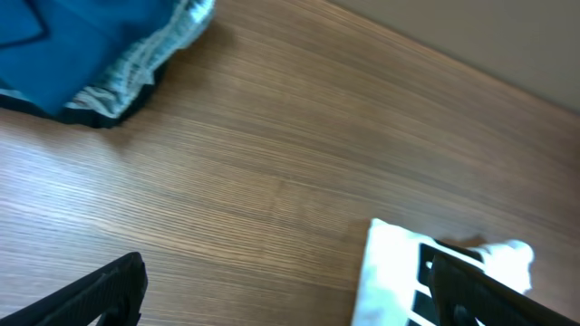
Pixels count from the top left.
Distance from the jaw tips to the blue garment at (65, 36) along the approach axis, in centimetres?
Approx. 16.1 centimetres.
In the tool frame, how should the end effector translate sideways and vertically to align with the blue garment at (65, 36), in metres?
Move the gripper 0.164 metres left and 0.062 metres up.
